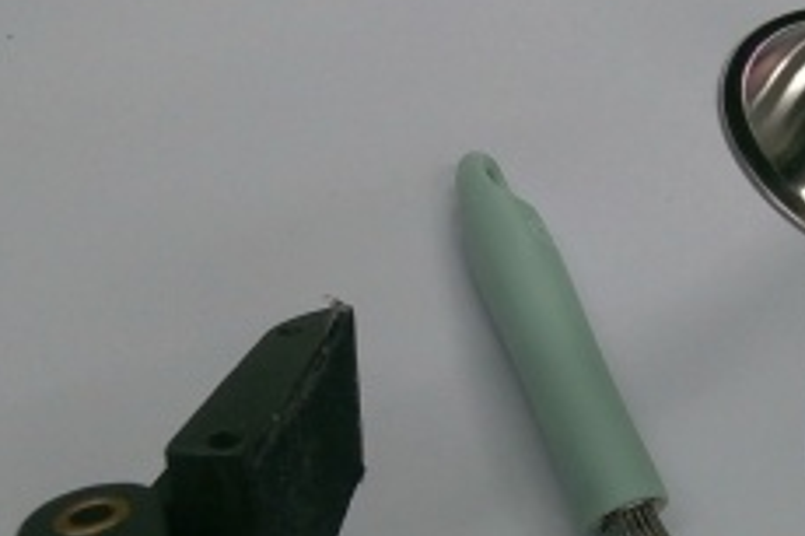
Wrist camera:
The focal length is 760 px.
Prompt: Give your best guess for how wide the teal handle is.
Response: My estimate is 0.8 inches.

Prompt: Please report the distance between the lens and the teal handle.
Response: It's 7.0 inches away.

